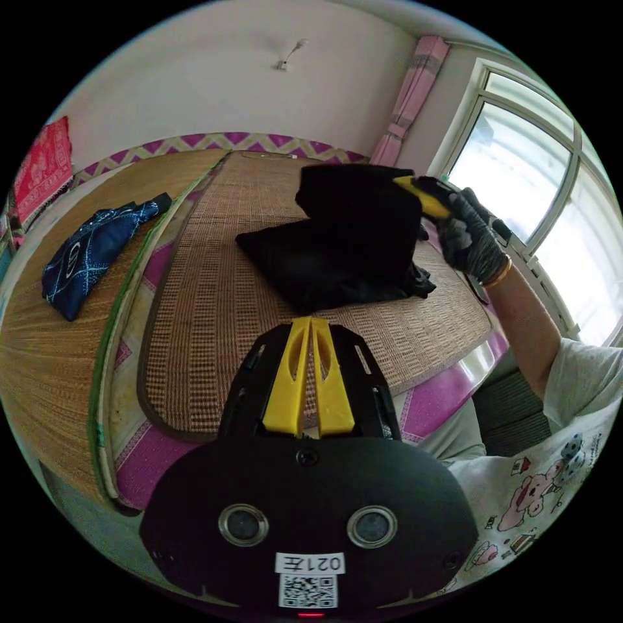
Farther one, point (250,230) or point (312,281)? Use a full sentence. Between point (250,230) and point (312,281), the one lying at greater depth is point (250,230).
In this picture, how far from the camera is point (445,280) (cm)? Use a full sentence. From the lens, point (445,280) is about 64.0 cm away.
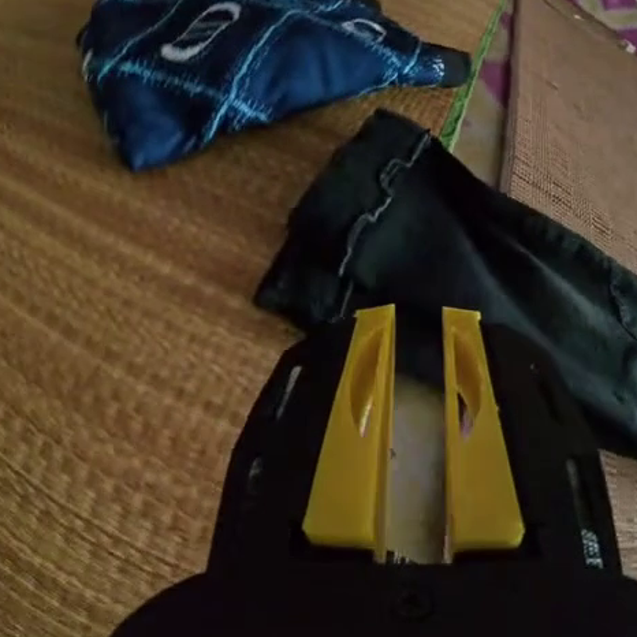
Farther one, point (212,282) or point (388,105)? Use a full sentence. Between point (212,282) and point (388,105), the one lying at greater depth is point (388,105).
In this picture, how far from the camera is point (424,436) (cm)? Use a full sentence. From the lens, point (424,436) is about 30.6 cm away.
